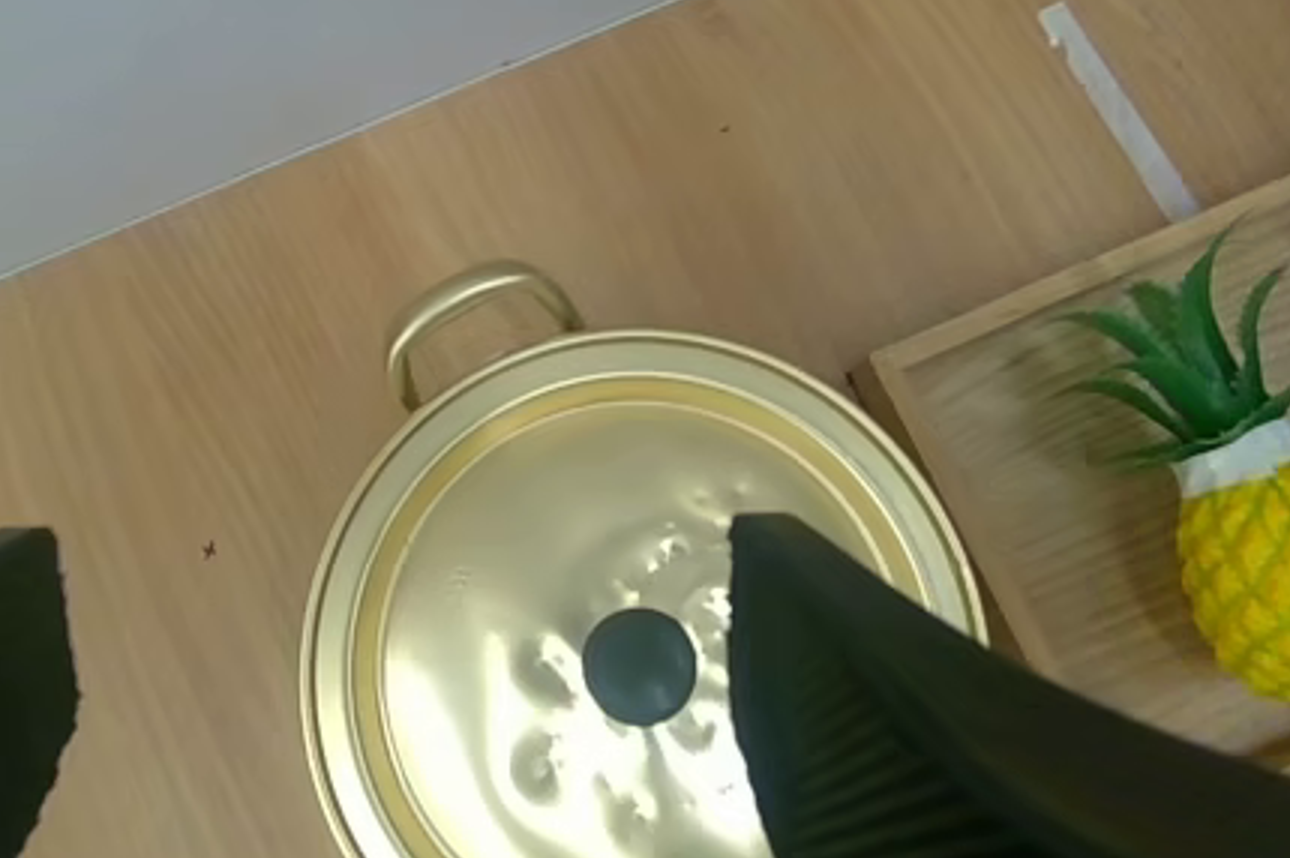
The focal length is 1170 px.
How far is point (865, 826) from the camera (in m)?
0.085
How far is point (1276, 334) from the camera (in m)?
0.375
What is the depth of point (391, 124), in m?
0.417
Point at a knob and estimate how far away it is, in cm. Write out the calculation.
Location: (640, 664)
Edges: (640, 607), (640, 727)
Size in pixels = 727 − 607 = 120 px
Physical size ≈ 2.8 cm
Distance from the camera = focal length × physical size ÷ size in pixels = 1170 × 2.8 ÷ 120 = 27.3 cm
